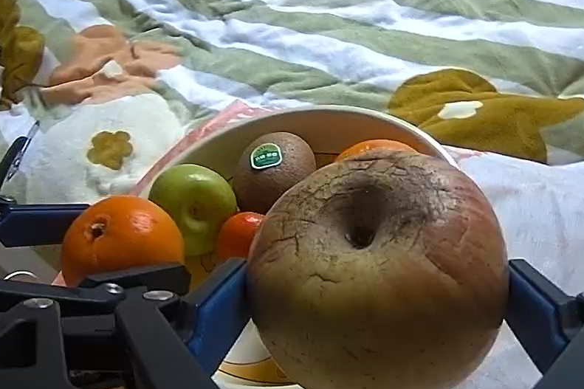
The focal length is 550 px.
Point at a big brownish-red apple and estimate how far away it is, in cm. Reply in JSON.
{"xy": [378, 282], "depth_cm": 10.8}
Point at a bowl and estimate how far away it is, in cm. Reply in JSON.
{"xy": [345, 119], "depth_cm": 35.0}
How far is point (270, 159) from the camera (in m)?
0.316
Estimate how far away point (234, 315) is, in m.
0.115
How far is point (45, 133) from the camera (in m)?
0.743
